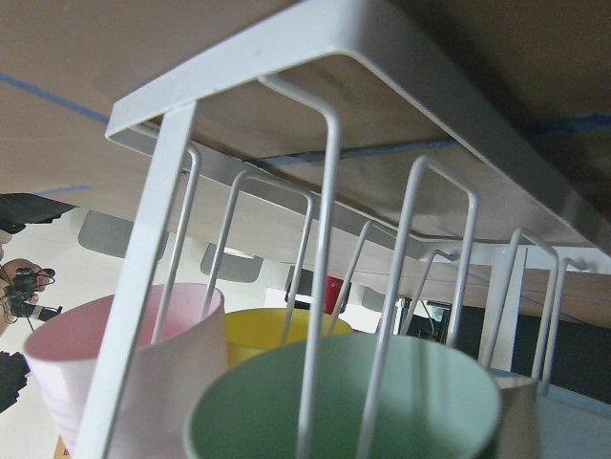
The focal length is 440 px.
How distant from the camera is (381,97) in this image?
12.6 centimetres

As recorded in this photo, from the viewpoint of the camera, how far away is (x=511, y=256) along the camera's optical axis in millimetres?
194

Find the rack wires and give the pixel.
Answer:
[315, 288]

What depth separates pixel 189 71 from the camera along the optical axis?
0.125 meters

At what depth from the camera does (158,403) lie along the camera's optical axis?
0.155 metres

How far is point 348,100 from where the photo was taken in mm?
133

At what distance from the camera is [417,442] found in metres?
0.148

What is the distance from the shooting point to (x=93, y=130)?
0.720ft

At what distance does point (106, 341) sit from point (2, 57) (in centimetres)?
10.8

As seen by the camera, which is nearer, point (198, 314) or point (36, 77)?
point (36, 77)

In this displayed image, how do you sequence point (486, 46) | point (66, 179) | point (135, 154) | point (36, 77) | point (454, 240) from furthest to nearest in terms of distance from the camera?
point (66, 179) → point (454, 240) → point (135, 154) → point (36, 77) → point (486, 46)

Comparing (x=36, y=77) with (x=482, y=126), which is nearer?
(x=482, y=126)

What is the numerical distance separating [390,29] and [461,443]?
117 millimetres

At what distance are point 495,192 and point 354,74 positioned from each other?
0.100m

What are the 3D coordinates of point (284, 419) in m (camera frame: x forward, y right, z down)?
(0.155, -0.007, 0.065)

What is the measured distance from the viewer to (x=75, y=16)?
0.117 meters

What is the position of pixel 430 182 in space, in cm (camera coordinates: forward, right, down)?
(19.3, 5.4, -2.2)

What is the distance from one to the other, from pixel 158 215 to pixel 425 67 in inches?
3.01
